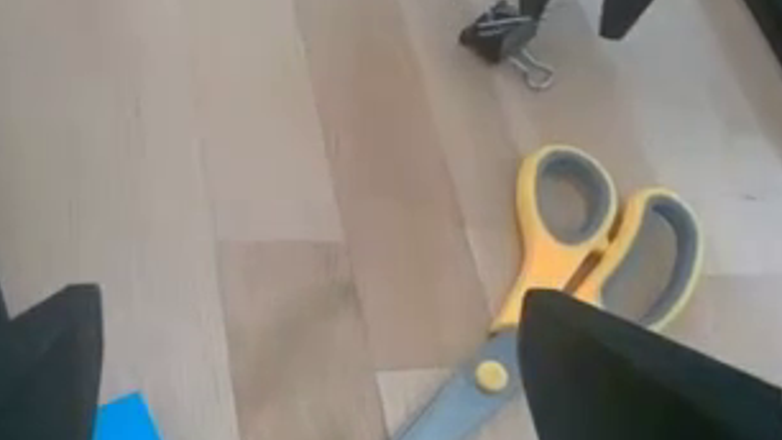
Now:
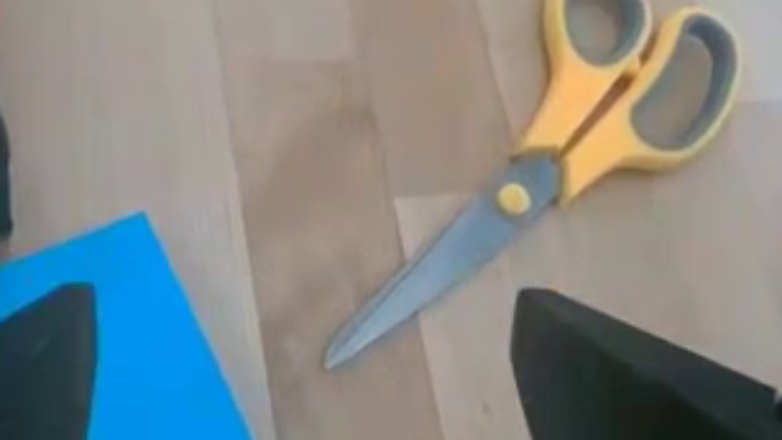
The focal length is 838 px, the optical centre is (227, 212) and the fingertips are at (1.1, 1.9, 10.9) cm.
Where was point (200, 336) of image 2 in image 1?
out of view
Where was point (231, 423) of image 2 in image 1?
out of view
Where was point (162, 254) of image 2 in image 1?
[155, 436]
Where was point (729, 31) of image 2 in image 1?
[689, 210]
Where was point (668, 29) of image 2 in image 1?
[632, 208]
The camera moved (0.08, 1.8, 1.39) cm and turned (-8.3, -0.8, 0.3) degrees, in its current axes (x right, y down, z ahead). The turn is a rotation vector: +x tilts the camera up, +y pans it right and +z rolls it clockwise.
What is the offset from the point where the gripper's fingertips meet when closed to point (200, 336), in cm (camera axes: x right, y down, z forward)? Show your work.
In image 1: out of view, so can't triangulate
Depth by eye ≈ 21.2 cm
Right of the camera = (x - centre x) · depth / focal length = (200 - 227) · 21.2 / 838 = -0.7 cm
Down from the camera = (y - centre y) · depth / focal length = (336 - 212) · 21.2 / 838 = 3.1 cm
Offset = (right, down, depth) - fingertips = (-0.7, 3.1, 21.2) - (1.1, 1.9, 10.9) = (-1.8, 1.2, 10.3) cm
Would closing now pinch that exact spot? no
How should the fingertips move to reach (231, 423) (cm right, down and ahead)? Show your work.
In image 1: out of view, so can't triangulate
Depth by eye ≈ 20.3 cm
Right of the camera = (x - centre x) · depth / focal length = (231 - 227) · 20.3 / 838 = 0.1 cm
Down from the camera = (y - centre y) · depth / focal length = (423 - 212) · 20.3 / 838 = 5.1 cm
Offset = (right, down, depth) - fingertips = (0.1, 5.1, 20.3) - (1.1, 1.9, 10.9) = (-1.0, 3.2, 9.4) cm
Would closing now pinch that exact spot? no
